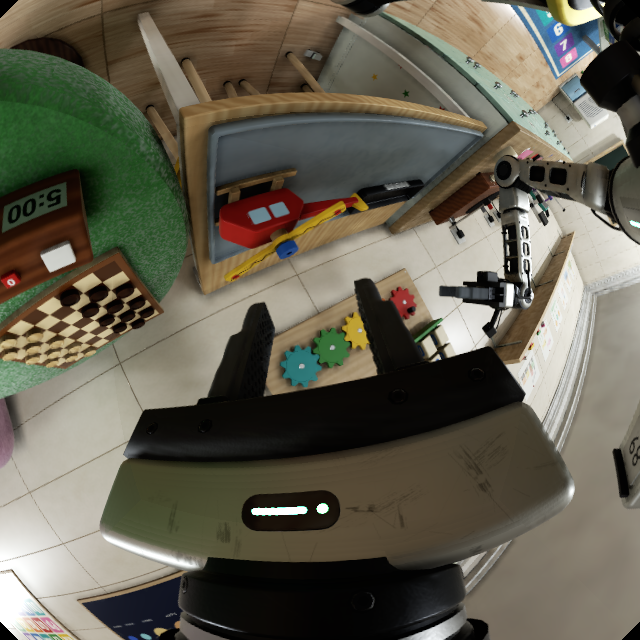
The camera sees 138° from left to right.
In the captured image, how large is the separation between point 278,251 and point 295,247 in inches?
0.98

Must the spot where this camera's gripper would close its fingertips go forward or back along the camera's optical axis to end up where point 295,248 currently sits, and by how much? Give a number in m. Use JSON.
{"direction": "forward", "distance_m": 0.216}

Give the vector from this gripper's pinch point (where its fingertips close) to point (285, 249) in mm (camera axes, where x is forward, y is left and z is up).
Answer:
(207, 44, 90)

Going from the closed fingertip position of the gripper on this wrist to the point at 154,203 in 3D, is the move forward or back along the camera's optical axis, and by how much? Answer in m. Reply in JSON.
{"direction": "forward", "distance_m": 0.085}

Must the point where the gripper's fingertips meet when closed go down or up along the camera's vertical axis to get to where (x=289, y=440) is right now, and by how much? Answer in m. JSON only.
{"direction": "down", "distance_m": 0.035}

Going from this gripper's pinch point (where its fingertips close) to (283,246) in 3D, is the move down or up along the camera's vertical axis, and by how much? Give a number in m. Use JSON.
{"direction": "up", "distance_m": 0.095}

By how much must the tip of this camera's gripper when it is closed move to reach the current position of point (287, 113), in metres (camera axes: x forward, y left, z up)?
(0.098, 0.035, 0.240)

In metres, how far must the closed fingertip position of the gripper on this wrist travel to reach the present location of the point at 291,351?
0.611

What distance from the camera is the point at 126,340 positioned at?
0.603 metres

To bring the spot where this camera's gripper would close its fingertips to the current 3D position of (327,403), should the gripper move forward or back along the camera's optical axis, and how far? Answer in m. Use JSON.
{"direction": "back", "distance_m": 0.091}

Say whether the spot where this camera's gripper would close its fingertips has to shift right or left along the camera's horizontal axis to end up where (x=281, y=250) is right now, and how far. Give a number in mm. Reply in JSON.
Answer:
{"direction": "left", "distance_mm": 50}

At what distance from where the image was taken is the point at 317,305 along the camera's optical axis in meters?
0.828

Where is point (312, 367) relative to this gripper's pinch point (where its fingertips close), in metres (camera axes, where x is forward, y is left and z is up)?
(0.593, 0.017, -0.143)

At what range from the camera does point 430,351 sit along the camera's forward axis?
844 millimetres

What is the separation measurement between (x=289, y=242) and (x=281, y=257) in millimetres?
26

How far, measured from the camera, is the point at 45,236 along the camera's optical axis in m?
0.110

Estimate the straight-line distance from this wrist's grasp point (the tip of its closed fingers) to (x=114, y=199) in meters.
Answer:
0.234

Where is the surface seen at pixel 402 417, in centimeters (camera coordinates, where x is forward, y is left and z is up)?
(5.3, -1.8, -2.1)

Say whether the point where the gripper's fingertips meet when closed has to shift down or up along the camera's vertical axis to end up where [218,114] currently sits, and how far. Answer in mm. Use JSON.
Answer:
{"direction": "up", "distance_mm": 204}

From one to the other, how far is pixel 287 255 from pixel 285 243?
0.079 ft
